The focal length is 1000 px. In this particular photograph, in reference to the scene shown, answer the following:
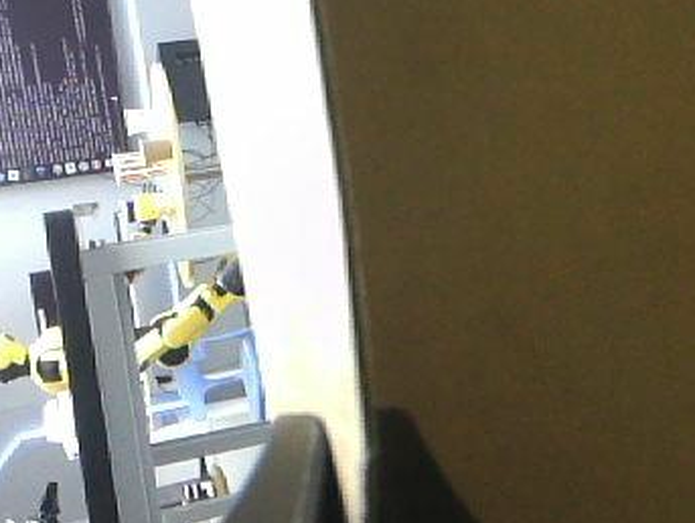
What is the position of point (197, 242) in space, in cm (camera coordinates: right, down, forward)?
(-30.6, -4.0, 204.3)

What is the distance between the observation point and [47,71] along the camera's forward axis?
5564mm

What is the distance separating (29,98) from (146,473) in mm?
4129

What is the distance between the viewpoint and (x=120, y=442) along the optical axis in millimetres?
1820

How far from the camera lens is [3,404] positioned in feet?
18.52

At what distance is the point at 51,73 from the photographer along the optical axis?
5568mm

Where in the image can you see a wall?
(679, 191)

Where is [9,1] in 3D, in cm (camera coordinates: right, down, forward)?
(-185.7, -143.4, 547.6)

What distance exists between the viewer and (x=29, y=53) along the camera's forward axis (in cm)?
553.1

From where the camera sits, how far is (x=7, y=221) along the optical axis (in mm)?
5549

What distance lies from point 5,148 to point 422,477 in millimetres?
5794

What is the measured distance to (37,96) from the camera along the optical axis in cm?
555.9

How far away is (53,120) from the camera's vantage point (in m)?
5.59
